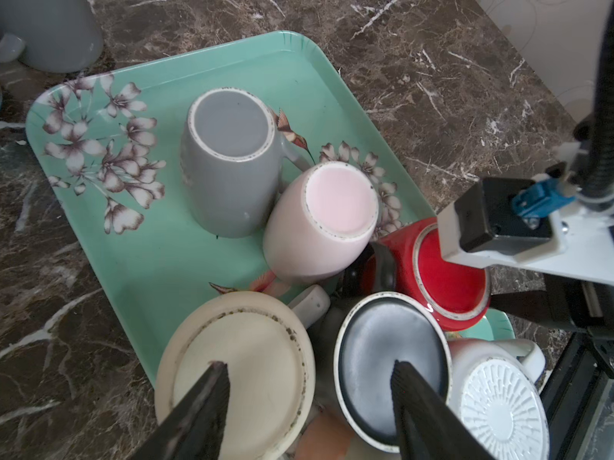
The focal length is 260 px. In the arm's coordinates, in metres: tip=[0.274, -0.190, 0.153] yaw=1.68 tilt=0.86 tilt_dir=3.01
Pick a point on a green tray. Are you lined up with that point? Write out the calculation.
Green tray: at (153, 255)
Going straight down, the gripper lands at: (289, 363)
Offset right in the image ≈ -0.102 m
Offset up in the image ≈ 0.073 m
Image right, in the arm's axes = (cos(yaw), sin(yaw)) = (cos(1.68), sin(1.68)) = (-0.109, 0.994)
Image up, in the arm's axes = (-sin(yaw), cos(yaw)) = (-0.994, -0.109)
Move = offset right · image right + offset up · image up = -0.102 · (-0.109, 0.994) + 0.073 · (-0.994, -0.109) = (-0.061, -0.109) m
Goal = tip + move = (0.274, -0.190) + (-0.061, -0.109) = (0.213, -0.299) m
Distance to move = √((-0.061)² + (-0.109)²) = 0.125 m
Lined up (within 0.02 m)? 0.125 ≥ 0.02, so no
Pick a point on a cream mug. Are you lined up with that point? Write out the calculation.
Cream mug: at (240, 366)
Going straight down, the gripper lands at: (289, 363)
Offset right in the image ≈ -0.025 m
Offset up in the image ≈ 0.000 m
Image right, in the arm's axes = (cos(yaw), sin(yaw)) = (cos(1.68), sin(1.68)) = (-0.109, 0.994)
Image up, in the arm's axes = (-sin(yaw), cos(yaw)) = (-0.994, -0.109)
Move = offset right · image right + offset up · image up = -0.025 · (-0.109, 0.994) + 0.000 · (-0.994, -0.109) = (0.003, -0.025) m
Goal = tip + move = (0.274, -0.190) + (0.003, -0.025) = (0.277, -0.215) m
Distance to move = √(0.003² + (-0.025)²) = 0.025 m
Lined up (within 0.02 m)? 0.025 ≥ 0.02, so no
